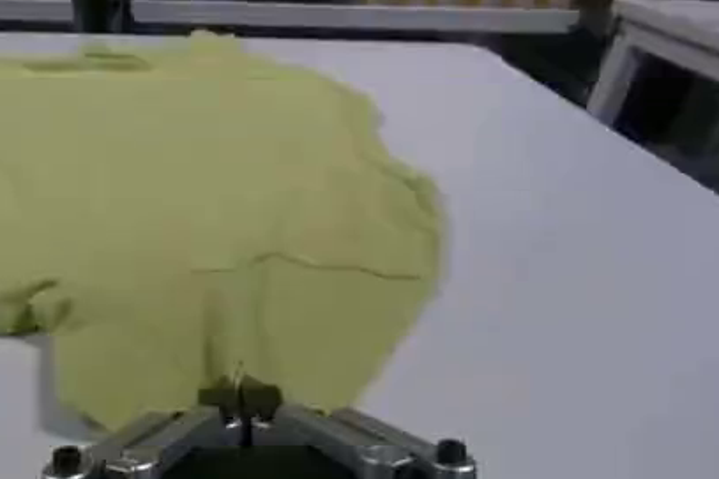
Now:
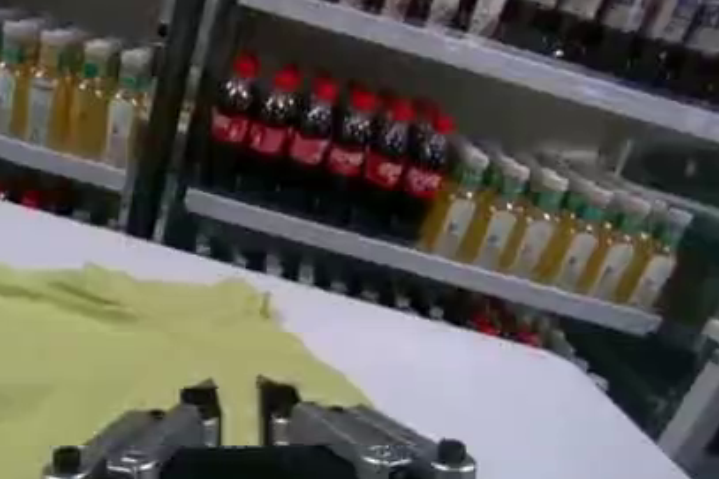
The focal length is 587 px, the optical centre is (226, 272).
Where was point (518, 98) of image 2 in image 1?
out of view
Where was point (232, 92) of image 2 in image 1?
out of view
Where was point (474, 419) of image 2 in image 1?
[399, 92]
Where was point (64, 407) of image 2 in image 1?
[111, 134]
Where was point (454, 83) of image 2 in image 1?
out of view
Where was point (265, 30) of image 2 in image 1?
out of view
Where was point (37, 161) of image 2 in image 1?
out of view
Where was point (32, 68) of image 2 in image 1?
out of view
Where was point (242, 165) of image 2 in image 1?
out of view
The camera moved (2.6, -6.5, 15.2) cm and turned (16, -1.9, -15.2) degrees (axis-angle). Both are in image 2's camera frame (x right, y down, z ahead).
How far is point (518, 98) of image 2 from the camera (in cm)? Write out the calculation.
Same point in image 1: out of view, so can't triangulate
Depth ≈ 125.9 cm
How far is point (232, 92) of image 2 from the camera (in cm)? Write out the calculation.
Same point in image 1: out of view, so can't triangulate
Depth ≈ 100.4 cm
